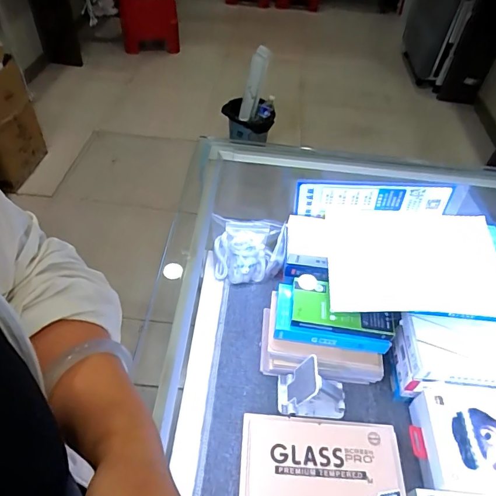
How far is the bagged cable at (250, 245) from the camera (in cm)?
82.3
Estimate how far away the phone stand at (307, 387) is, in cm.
65.8
